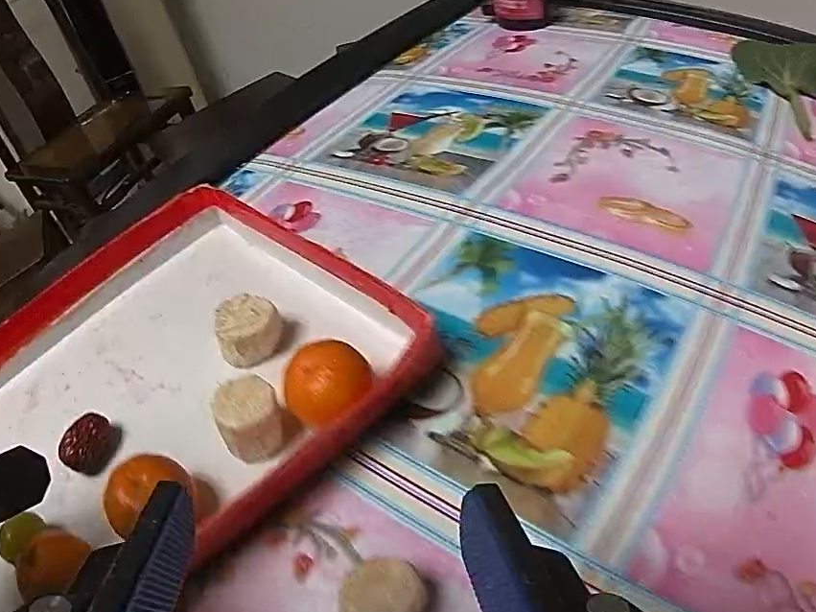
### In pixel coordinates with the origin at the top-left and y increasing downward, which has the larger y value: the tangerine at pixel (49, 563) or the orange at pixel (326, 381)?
the tangerine

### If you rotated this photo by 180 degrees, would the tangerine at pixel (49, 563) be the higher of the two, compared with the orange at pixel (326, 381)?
yes

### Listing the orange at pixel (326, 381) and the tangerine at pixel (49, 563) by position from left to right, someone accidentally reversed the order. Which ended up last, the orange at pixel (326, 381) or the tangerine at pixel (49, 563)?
the tangerine

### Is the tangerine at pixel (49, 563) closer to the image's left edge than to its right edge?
yes

